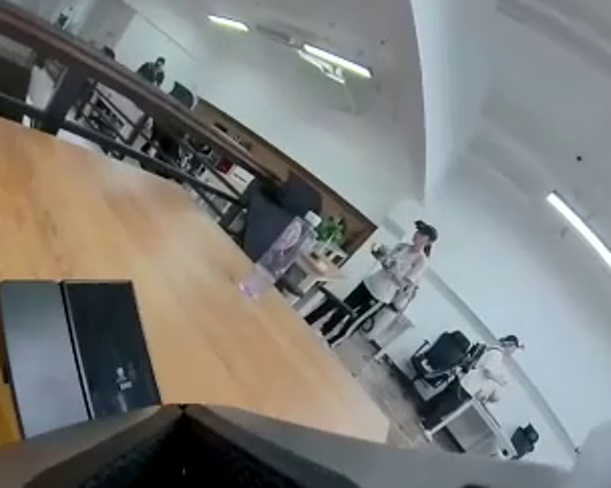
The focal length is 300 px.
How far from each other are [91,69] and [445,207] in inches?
191.68

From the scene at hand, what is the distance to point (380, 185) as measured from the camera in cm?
502.0

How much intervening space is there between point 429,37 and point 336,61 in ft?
9.07

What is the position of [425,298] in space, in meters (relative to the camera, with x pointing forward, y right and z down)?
(4.624, 1.771, 0.764)

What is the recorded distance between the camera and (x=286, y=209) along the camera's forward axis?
1613 mm

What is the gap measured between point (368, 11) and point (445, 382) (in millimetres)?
4883

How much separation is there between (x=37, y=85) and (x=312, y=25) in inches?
185.68

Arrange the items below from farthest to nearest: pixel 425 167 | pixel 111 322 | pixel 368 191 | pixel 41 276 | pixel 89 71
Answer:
1. pixel 368 191
2. pixel 425 167
3. pixel 89 71
4. pixel 41 276
5. pixel 111 322

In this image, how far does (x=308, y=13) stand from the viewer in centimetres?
407.0

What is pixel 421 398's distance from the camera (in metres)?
4.37

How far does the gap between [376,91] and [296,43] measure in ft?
4.59

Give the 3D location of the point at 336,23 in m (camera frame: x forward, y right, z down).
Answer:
(3.983, 0.648, -3.081)

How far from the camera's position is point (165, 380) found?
291 millimetres

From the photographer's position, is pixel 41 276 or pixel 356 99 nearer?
pixel 41 276

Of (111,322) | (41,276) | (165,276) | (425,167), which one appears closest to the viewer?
(111,322)

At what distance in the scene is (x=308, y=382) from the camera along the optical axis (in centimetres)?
57.5

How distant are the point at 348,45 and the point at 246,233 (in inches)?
163.71

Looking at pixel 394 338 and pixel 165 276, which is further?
pixel 394 338

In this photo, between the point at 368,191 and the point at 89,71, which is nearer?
the point at 89,71

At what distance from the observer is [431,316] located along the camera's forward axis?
4564 millimetres

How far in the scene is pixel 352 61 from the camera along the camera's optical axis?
4028mm

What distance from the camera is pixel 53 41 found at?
0.48 m

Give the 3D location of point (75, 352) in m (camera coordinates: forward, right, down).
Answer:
(0.147, -0.141, 0.072)
